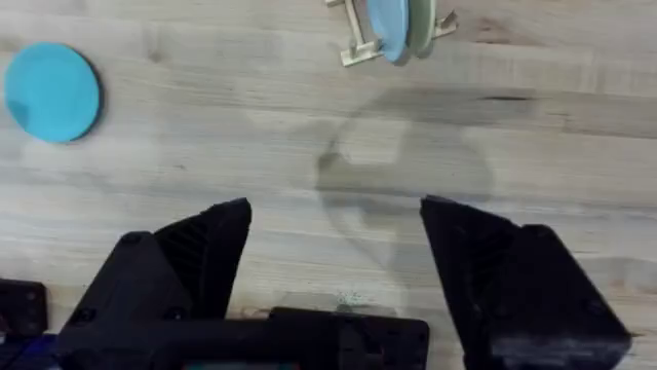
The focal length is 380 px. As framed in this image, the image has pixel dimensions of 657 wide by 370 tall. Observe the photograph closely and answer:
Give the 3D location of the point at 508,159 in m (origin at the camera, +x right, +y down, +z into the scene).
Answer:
(0.203, -0.023, 0.435)

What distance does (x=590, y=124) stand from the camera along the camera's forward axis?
0.424 meters

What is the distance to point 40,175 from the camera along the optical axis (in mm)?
466

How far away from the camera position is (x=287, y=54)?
430 mm

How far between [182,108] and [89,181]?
0.496 feet

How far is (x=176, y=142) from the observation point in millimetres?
451

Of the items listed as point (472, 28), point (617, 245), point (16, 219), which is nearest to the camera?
point (472, 28)

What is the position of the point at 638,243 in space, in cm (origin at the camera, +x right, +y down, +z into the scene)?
(36.0, 7.5, 44.2)

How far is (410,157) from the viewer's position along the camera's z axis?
440 mm

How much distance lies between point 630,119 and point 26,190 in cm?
72.6

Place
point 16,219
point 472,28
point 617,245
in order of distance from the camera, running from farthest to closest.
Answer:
point 16,219, point 617,245, point 472,28

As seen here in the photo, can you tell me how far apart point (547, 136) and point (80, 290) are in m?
0.608

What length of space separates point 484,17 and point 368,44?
5.19 inches

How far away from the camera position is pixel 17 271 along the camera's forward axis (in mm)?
488

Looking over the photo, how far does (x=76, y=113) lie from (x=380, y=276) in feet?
1.362

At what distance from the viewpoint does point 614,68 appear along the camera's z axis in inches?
16.31

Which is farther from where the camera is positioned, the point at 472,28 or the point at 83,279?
the point at 83,279

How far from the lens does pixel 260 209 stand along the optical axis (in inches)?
18.04

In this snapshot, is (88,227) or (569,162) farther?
(88,227)

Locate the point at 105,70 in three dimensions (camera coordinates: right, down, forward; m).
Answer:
(-0.269, -0.129, 0.442)

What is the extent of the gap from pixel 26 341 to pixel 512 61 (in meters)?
0.689

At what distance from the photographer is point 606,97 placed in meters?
0.419
